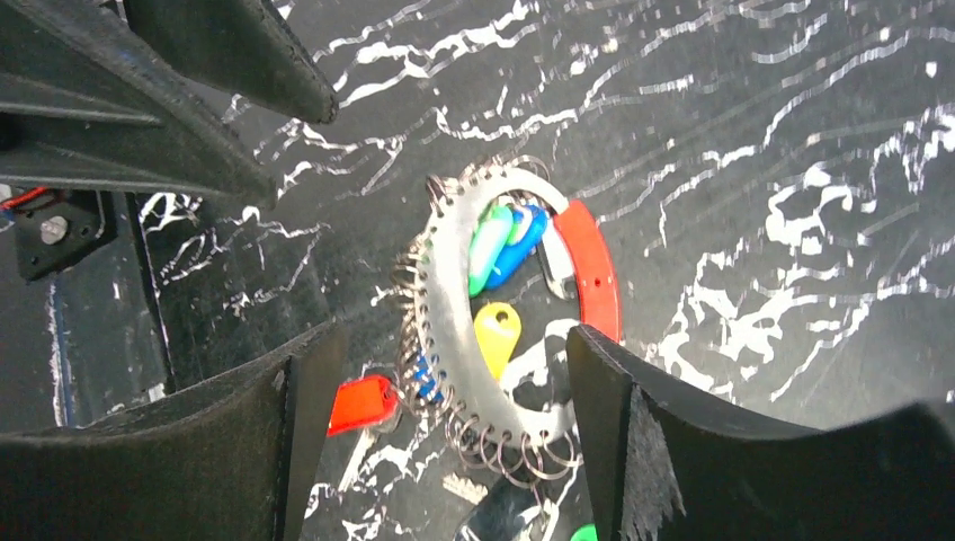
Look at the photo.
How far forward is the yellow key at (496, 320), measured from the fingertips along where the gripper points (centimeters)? about 5.0 centimeters
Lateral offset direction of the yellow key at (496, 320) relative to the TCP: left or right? right
